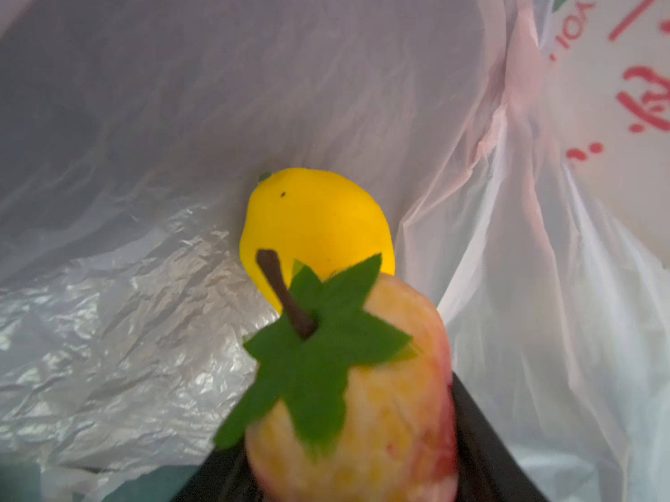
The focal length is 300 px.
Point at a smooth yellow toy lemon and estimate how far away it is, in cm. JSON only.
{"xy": [314, 217], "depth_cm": 12.6}
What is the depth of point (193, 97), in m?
0.126
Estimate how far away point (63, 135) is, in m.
0.106
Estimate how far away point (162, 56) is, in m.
0.117
